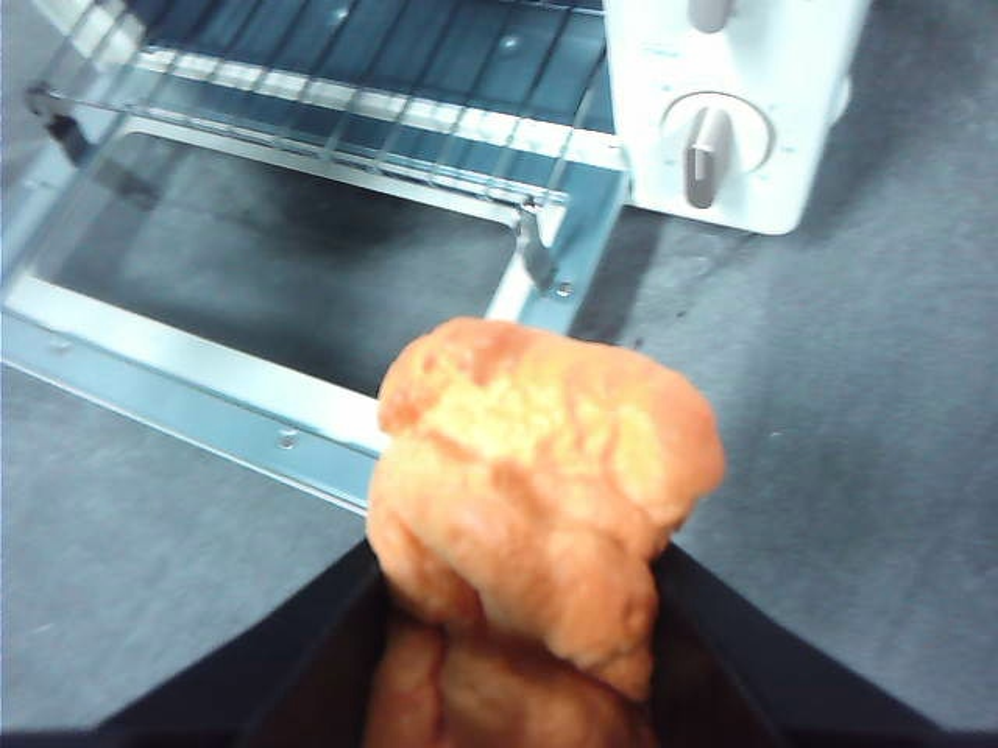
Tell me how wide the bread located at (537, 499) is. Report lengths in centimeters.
4.3 centimeters
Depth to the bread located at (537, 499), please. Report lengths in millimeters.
97 millimeters
